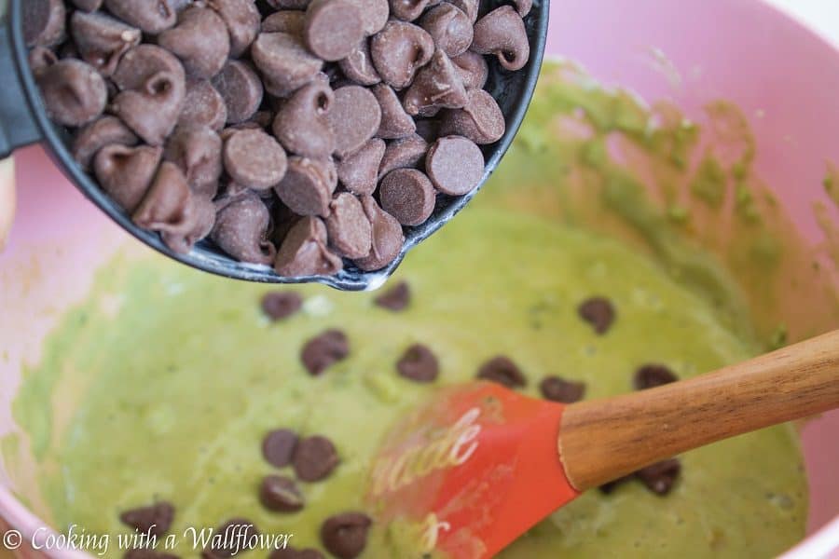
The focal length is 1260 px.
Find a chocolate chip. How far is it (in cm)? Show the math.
Location: (307, 121)
Edges: (303, 156), (314, 79)
Apparent span = √((314 - 303)² + (156 - 79)²) = 78 px
Physical span ≈ 1.1 cm
Depth = focal length × physical span / apparent span = 1260 × 1.1 / 78 = 17.8 cm
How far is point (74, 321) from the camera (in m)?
0.25
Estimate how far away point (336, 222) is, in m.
0.19
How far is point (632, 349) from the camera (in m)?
0.26
